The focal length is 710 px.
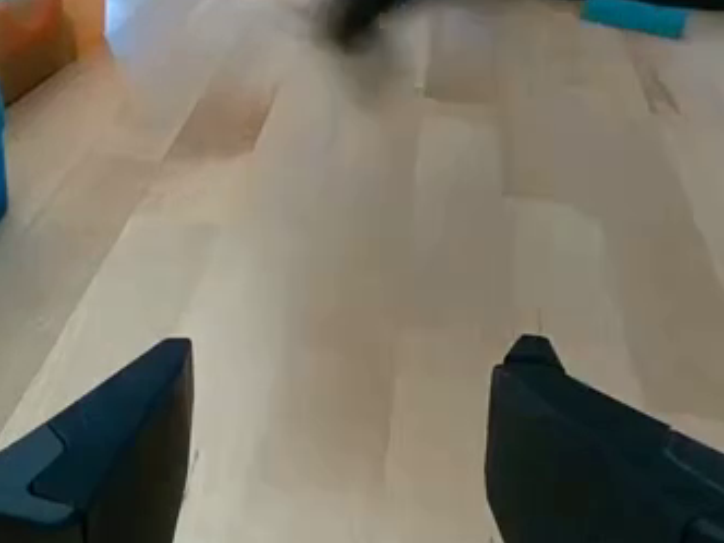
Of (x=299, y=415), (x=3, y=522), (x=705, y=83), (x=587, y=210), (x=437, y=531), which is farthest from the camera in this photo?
(x=705, y=83)

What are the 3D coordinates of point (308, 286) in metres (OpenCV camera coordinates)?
(-0.025, 0.007, 0.321)

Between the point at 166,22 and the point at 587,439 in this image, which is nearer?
the point at 587,439

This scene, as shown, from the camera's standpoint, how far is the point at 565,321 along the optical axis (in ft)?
1.054

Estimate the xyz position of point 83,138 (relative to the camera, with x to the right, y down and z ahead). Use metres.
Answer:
(-0.165, -0.079, 0.398)

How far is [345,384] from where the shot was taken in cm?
28.1

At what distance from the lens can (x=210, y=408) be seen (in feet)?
0.866

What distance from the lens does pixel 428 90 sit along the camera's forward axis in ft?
1.547

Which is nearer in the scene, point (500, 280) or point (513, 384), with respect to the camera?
point (513, 384)

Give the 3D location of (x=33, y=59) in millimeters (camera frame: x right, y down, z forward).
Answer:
(-212, -137, 426)

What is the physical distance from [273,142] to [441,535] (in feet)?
0.809

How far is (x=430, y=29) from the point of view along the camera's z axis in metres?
0.545

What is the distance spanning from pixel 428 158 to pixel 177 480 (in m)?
0.337

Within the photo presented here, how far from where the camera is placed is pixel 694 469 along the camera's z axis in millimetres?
71

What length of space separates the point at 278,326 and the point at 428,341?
63 millimetres

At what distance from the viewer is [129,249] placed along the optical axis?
0.327 metres

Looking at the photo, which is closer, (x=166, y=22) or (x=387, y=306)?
(x=387, y=306)

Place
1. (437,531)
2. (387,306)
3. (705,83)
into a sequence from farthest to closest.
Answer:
1. (705,83)
2. (387,306)
3. (437,531)

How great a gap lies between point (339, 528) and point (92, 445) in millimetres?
182

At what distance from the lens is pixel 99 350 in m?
0.280

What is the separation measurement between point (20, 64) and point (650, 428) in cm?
44.0

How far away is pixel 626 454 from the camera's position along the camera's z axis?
0.074 m

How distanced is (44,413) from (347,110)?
0.883 ft
